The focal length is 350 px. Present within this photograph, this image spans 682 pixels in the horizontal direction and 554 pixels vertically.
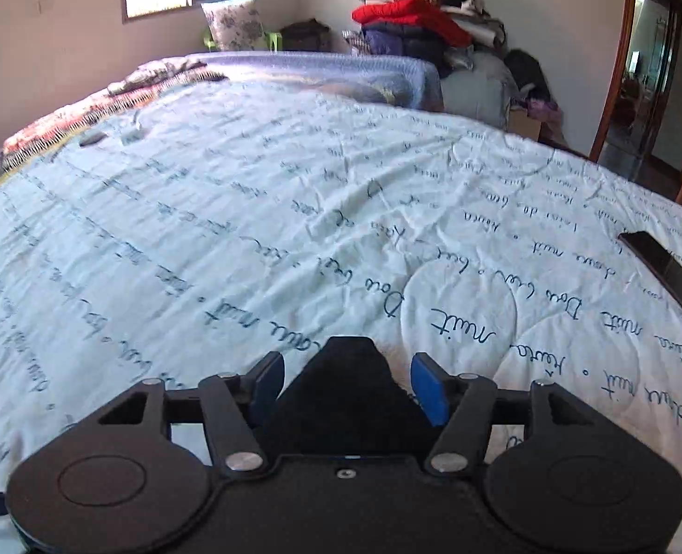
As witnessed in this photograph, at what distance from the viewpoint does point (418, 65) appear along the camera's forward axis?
0.987m

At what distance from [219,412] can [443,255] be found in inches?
9.21

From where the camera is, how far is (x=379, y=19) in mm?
1611

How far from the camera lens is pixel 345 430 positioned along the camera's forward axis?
13.8cm

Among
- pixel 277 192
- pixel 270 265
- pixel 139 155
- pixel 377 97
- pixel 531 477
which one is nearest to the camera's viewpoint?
pixel 531 477

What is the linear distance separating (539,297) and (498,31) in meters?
2.281

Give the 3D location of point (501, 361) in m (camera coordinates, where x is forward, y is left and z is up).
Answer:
(0.195, -0.100, -0.053)

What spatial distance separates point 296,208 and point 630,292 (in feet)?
1.075

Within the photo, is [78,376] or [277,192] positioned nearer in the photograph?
[78,376]

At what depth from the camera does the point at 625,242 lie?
29.6 cm

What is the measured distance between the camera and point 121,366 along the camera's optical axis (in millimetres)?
187

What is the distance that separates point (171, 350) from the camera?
20.0 centimetres

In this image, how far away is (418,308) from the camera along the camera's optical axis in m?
0.230

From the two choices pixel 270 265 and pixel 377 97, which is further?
pixel 377 97

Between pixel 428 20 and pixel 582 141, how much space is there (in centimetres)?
137.0

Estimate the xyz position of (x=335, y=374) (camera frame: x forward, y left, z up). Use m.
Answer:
(0.160, 0.003, -0.046)

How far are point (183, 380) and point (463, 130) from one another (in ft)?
1.749

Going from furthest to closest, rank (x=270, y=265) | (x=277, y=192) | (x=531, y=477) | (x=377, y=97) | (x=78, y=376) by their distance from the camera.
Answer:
(x=377, y=97) → (x=277, y=192) → (x=270, y=265) → (x=78, y=376) → (x=531, y=477)

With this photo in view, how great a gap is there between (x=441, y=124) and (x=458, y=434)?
56.6 cm

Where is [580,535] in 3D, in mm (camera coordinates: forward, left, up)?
(31, -36, -39)

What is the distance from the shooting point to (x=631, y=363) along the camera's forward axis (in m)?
0.181

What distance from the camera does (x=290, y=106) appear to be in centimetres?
58.9

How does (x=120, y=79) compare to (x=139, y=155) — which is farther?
(x=120, y=79)
